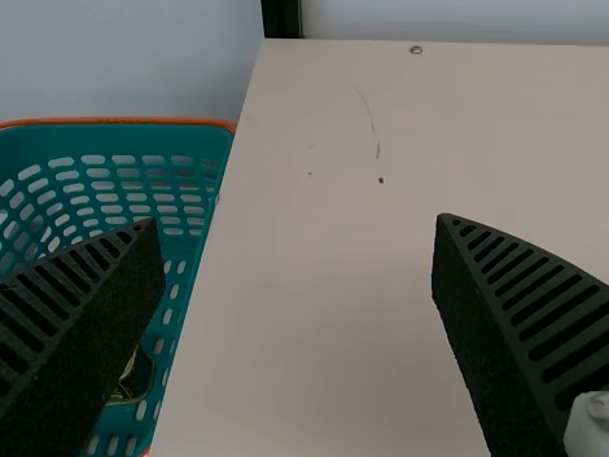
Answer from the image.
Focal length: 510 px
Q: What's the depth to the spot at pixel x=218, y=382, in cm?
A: 30.1 centimeters
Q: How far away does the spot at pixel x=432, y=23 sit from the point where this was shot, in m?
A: 0.564 meters
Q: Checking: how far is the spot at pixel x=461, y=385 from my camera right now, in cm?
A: 29.3 centimeters
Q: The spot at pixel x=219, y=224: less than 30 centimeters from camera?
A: nope
